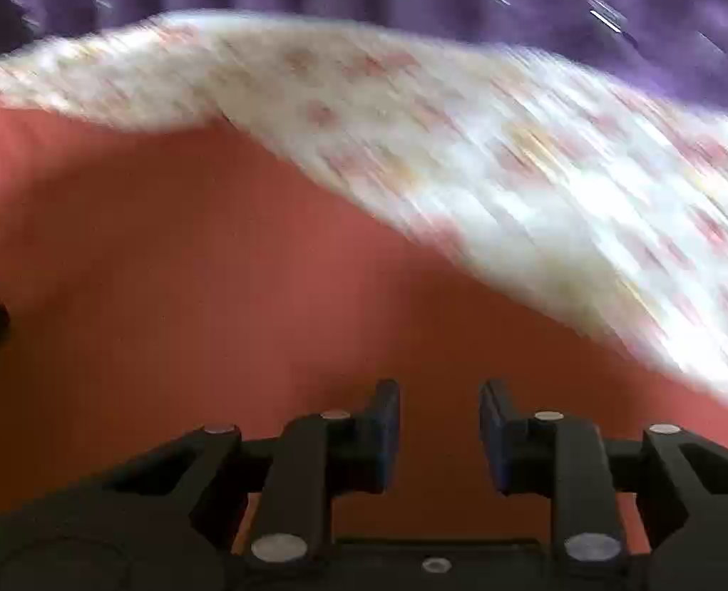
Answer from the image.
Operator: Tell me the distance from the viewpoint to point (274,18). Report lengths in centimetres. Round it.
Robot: 49 centimetres
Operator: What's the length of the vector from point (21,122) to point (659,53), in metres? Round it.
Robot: 0.52 metres
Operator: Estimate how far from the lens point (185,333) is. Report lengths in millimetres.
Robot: 210 millimetres
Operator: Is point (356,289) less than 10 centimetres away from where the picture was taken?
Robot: no
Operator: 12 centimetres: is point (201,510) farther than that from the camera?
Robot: no
